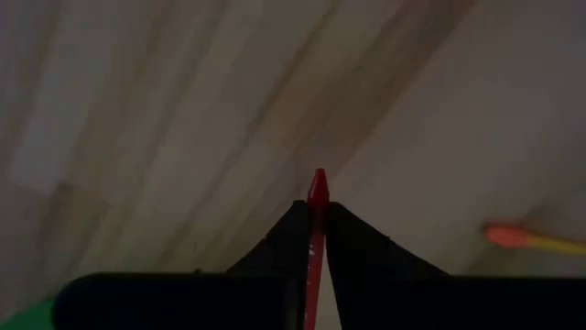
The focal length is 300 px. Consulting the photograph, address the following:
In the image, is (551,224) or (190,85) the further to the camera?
(551,224)

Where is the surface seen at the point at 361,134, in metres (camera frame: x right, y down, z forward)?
(0.033, -0.017, 0.147)

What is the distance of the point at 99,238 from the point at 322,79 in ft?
0.480

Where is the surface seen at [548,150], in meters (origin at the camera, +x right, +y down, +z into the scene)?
(0.137, -0.009, 0.157)

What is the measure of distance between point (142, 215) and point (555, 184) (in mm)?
230

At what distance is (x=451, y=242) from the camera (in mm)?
178

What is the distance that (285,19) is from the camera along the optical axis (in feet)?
0.411

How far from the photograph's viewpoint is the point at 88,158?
0.143 m

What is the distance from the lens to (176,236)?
0.164 meters

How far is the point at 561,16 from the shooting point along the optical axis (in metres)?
0.132

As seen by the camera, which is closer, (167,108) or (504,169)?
(167,108)

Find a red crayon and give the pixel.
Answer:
(315, 229)

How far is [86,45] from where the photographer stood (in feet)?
0.407

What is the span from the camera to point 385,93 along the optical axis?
0.140 m

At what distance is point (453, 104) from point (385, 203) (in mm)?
61

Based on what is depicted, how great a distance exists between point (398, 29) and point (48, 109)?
162 mm

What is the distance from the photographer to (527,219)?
0.175m

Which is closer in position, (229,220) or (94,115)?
(94,115)
